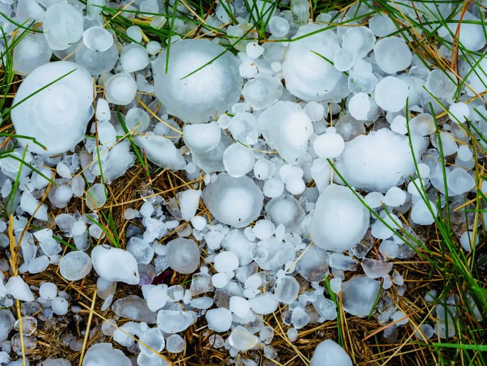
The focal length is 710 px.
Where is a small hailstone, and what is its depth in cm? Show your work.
Position in the image: (328, 145)
Edge pixels: (312, 147), (344, 143)
Span in pixels = √((344 − 312)² + (147 − 143)²) = 32 px
Real span ≈ 1.3 cm
Depth = focal length × real span ÷ span in pixels = 710 × 1.3 ÷ 32 = 28.8 cm
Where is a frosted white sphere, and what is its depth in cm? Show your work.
Position in the image: (53, 108)
Edge pixels: (34, 152), (72, 62)
Span in pixels = √((72 − 34)² + (152 − 62)²) = 98 px
Real span ≈ 3.9 cm
Depth = focal length × real span ÷ span in pixels = 710 × 3.9 ÷ 98 = 28.3 cm
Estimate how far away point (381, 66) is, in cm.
29.3
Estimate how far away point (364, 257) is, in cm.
30.1
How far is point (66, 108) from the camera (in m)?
0.284
